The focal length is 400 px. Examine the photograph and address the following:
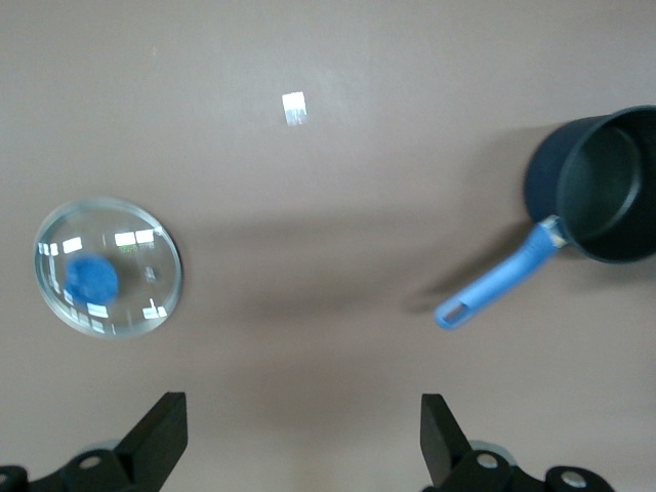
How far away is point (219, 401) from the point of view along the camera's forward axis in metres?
0.536

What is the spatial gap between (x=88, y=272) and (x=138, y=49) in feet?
0.815

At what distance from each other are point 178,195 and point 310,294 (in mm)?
200

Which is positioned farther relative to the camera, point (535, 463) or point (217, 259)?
point (535, 463)

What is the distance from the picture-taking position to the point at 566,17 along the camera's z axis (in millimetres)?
457

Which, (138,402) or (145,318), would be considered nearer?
(145,318)

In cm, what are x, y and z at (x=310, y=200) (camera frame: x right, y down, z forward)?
(-2.6, -6.1, 48.3)

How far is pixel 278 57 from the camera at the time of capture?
44.3cm

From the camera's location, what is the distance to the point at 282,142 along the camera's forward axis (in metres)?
0.465

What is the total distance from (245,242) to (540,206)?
1.165ft

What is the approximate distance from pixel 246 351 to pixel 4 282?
11.94 inches

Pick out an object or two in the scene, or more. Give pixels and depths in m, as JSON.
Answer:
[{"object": "lid", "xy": [108, 267], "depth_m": 0.429}]

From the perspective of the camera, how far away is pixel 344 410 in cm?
55.3

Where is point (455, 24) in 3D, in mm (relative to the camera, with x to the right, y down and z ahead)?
(142, -258, 449)

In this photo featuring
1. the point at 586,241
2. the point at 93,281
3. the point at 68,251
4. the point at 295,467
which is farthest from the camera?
the point at 295,467

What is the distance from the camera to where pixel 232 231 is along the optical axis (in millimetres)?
484

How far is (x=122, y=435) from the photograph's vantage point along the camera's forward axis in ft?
1.763

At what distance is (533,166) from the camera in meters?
0.481
